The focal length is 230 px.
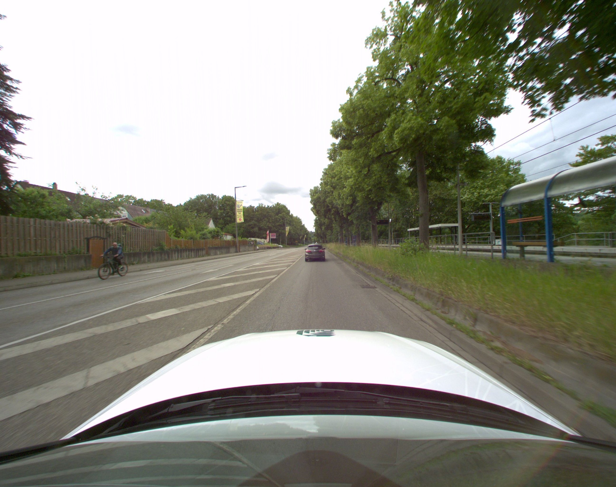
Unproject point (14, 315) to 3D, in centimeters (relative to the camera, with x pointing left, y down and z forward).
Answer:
(664, 162, 514)

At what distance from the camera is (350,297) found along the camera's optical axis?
21.3 ft

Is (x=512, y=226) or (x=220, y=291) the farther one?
(x=512, y=226)

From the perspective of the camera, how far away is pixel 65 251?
1277 cm

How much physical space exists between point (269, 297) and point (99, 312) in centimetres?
387

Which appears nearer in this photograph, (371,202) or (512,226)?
(371,202)

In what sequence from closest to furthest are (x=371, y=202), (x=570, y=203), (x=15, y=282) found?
1. (x=15, y=282)
2. (x=371, y=202)
3. (x=570, y=203)

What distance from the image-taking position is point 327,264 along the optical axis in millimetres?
16883

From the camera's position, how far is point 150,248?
1939cm

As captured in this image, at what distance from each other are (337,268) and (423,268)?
783cm

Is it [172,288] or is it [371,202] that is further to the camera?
[371,202]

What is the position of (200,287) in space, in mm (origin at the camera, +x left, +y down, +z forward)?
(4003, 1596, 8274)

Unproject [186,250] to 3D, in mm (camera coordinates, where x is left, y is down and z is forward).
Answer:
(13233, 906, 24260)

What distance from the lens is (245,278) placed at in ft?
33.9

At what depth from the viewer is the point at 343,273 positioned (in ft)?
38.0

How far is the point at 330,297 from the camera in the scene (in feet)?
21.5

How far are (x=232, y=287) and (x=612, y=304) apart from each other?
8.47m

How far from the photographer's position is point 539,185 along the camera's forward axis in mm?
6424

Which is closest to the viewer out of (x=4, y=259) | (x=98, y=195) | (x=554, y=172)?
(x=554, y=172)

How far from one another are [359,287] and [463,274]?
373 cm

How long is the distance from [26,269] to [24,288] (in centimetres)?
359

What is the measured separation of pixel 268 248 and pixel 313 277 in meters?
52.0

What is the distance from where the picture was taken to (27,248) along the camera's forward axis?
438 inches
